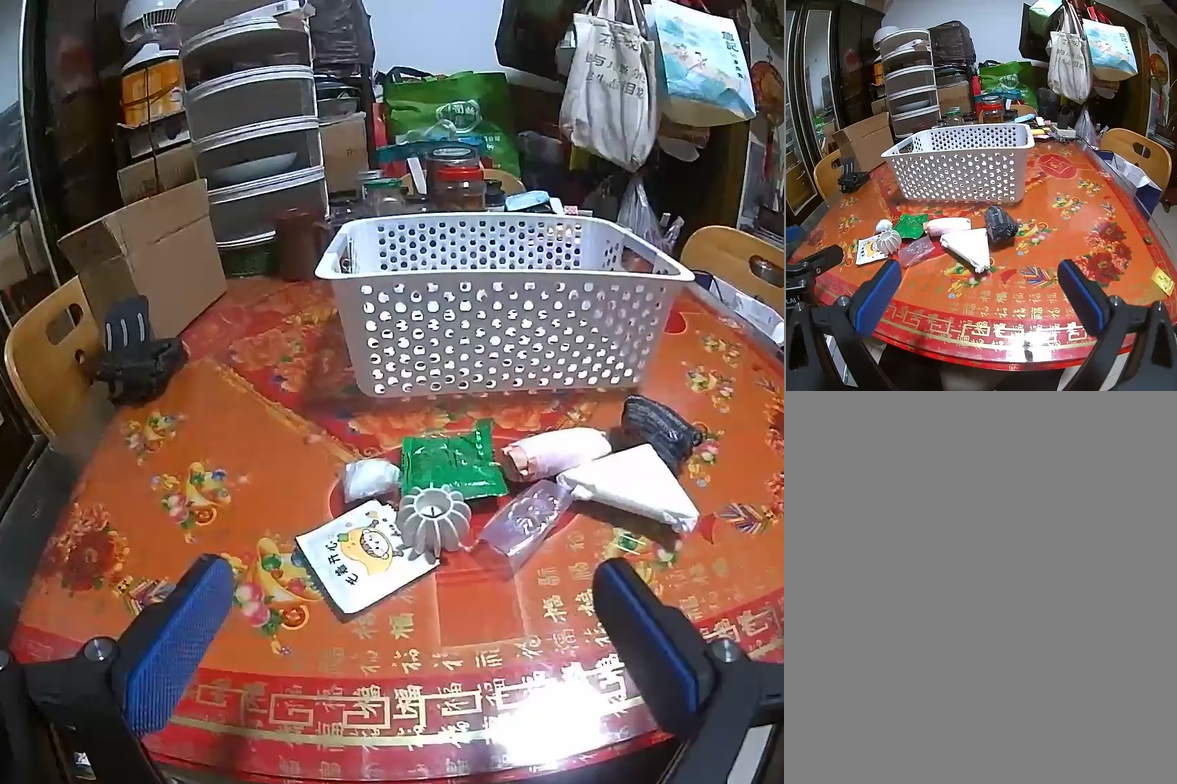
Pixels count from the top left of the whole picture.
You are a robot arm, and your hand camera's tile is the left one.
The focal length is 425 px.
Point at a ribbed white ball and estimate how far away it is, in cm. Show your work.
Location: (436, 517)
Opposite edges: (397, 525), (470, 519)
Size in the image = sqrt((470 - 397)**2 + (525 - 519)**2) = 73 px
Physical size ~ 4.2 cm
Depth = focal length * physical size / size in the image = 425 * 4.2 / 73 = 24.5 cm
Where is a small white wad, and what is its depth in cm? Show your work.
Location: (370, 477)
Opposite edges: (342, 484), (400, 471)
Size in the image = sqrt((400 - 342)**2 + (484 - 471)**2) = 59 px
Physical size ~ 3.9 cm
Depth = focal length * physical size / size in the image = 425 * 3.9 / 59 = 28.1 cm
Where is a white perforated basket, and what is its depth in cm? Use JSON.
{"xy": [505, 314], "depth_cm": 29.6}
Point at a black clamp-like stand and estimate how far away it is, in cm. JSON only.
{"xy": [135, 359], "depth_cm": 38.7}
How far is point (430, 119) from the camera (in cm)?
97.7
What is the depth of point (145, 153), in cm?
86.4
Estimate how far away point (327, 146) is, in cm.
91.3
